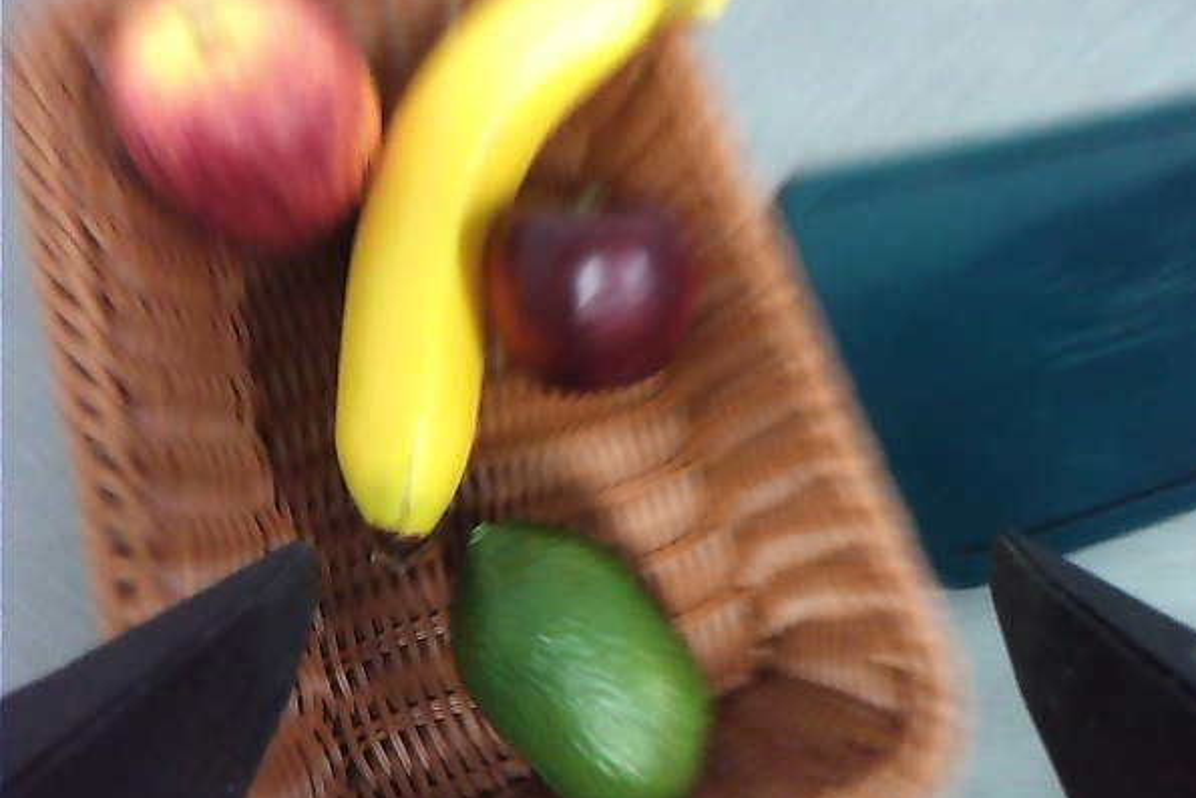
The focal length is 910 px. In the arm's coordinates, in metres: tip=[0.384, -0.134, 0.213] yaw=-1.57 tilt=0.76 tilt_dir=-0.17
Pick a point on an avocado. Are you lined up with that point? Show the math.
Avocado: at (577, 666)
Where the gripper would land, going straight down: (585, 638)
Offset right in the picture ≈ -0.002 m
Offset up in the picture ≈ -0.006 m
Picture right, in the arm's axes = (cos(yaw), sin(yaw)) = (cos(-1.57), sin(-1.57)) = (0.001, -1.000)
Picture up, in the arm's axes = (-sin(yaw), cos(yaw)) = (1.000, 0.001)
Move = offset right × picture right + offset up × picture up = -0.002 × (0.001, -1.000) + (-0.006) × (1.000, 0.001) = (-0.006, 0.002) m
Goal = tip + move = (0.384, -0.134) + (-0.006, 0.002) = (0.378, -0.132) m
Length of the move = √((-0.006)² + 0.002²) = 0.006 m
Lined up (within 0.02 m)? 0.006 < 0.02, so yes
